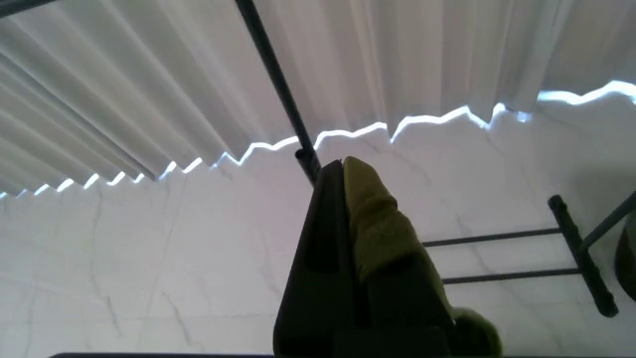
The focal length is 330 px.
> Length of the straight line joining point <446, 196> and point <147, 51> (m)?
About 1.30 metres.
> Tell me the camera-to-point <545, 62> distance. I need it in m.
About 1.18 metres.
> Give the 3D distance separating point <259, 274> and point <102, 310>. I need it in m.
About 0.78 metres.
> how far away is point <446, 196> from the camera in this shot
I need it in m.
About 1.31 metres.
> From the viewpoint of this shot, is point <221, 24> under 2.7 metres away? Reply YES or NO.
YES.
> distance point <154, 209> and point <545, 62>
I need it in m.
About 1.88 metres.
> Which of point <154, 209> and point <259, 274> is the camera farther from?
Point <154, 209>.
